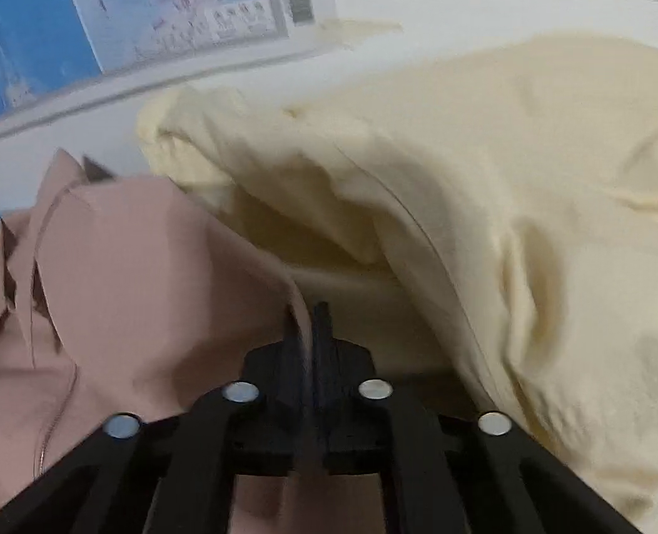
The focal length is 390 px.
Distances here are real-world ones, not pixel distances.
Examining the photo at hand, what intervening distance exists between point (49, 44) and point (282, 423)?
0.286 metres

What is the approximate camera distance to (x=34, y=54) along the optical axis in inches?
7.52

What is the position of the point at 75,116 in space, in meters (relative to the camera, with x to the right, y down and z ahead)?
(-0.195, -0.112, 0.237)

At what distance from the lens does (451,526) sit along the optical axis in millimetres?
50

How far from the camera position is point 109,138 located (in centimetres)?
25.5

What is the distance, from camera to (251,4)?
183 mm

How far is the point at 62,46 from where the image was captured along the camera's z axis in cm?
19.0

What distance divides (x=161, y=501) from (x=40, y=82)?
0.305 m

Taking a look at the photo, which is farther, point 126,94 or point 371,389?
point 126,94

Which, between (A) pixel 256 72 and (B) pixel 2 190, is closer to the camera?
(A) pixel 256 72

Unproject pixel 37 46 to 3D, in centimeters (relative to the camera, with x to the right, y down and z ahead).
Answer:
(-20.9, -15.4, 18.7)

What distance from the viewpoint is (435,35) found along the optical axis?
0.195 meters

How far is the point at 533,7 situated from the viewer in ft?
0.565

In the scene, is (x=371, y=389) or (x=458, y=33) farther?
(x=458, y=33)

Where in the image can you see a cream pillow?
[553, 242]

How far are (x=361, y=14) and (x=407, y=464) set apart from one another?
21.9 cm

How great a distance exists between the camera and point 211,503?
53 mm

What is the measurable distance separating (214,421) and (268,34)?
0.693 feet
